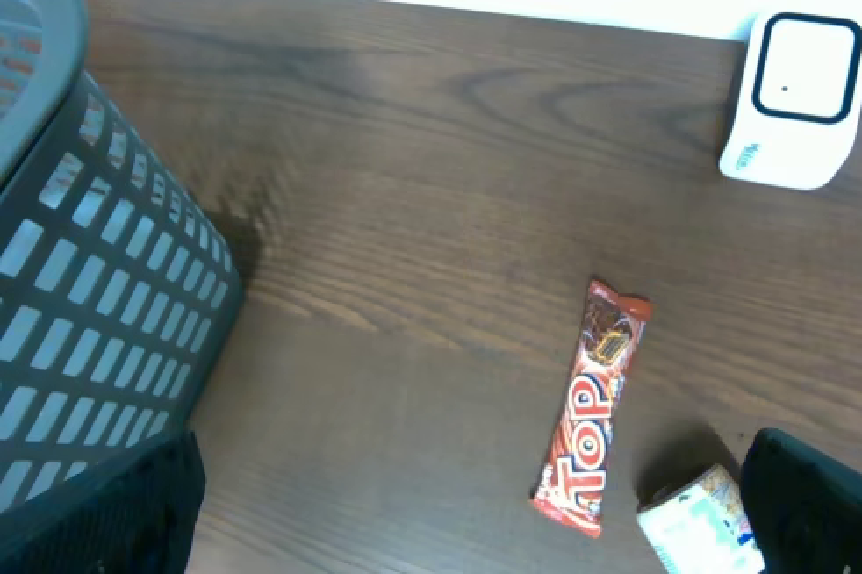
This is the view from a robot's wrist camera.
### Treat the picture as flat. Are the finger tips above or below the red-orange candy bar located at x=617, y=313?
Below.

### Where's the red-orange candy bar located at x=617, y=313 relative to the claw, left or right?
Right.

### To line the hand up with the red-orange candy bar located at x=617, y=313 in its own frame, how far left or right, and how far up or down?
Right 117 mm and down 162 mm.

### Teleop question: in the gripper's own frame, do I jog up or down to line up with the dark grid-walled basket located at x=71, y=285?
Down.

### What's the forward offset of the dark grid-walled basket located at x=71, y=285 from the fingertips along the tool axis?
Around 186 mm.

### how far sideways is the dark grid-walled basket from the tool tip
Left 206 mm.

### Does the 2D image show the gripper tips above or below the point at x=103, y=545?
Above.

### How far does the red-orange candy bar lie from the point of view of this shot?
Around 446 mm.

